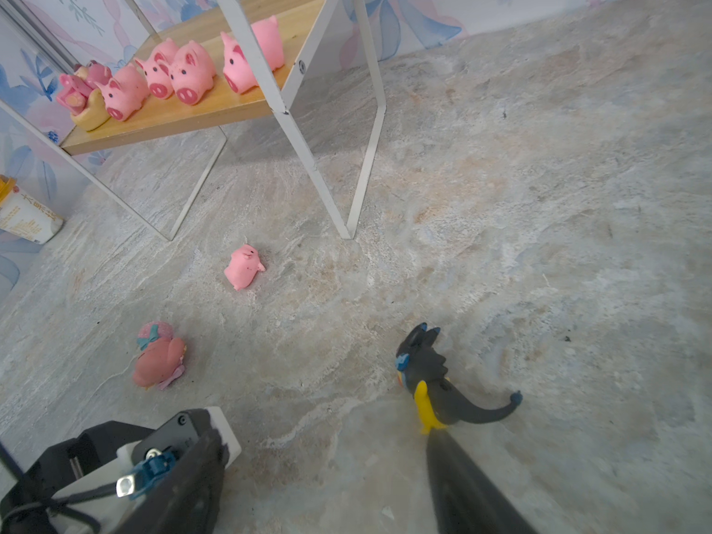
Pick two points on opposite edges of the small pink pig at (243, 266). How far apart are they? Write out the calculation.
Real size ≈ 4.0 cm
Endpoints: (227, 278), (258, 256)
Size in the image = √((258 - 227)² + (278 - 256)²) = 38 px
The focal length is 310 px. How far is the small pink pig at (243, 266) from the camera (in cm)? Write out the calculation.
Distance from the camera = focal length · real size / size in the image = 310 · 4.0 / 38 = 32.6 cm
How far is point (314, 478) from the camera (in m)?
0.236
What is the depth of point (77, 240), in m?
0.566
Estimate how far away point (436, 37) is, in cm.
46.2
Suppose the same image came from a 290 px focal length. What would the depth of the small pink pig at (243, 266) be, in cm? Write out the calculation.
Distance from the camera = focal length · real size / size in the image = 290 · 4.0 / 38 = 30.5 cm
